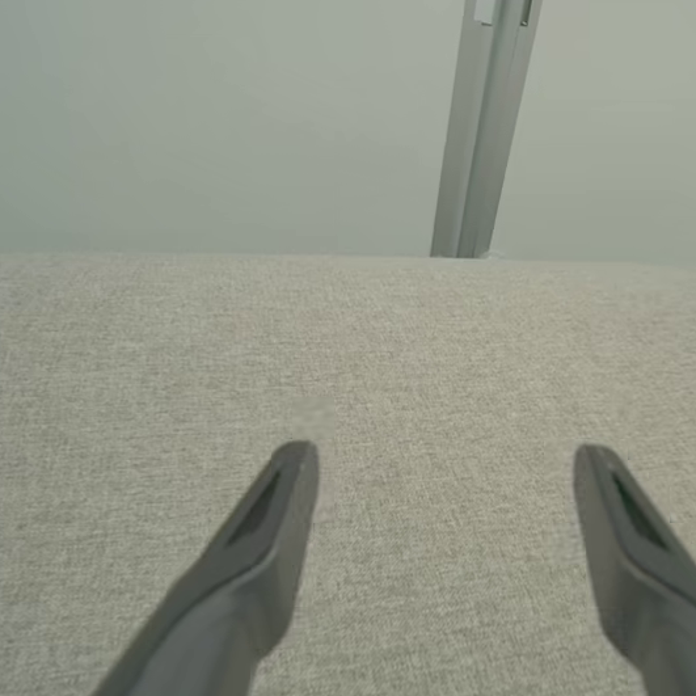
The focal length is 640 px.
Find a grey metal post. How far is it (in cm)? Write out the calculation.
Location: (484, 109)
Endpoints: (449, 112), (515, 121)
Size in the image = sqrt((515 - 449)**2 + (121 - 112)**2) = 67 px
Real size ~ 7.0 cm
Distance from the camera = focal length * real size / size in the image = 640 * 7.0 / 67 = 66.9 cm
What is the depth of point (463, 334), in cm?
30.3
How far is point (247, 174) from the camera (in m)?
0.613
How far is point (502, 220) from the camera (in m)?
0.718
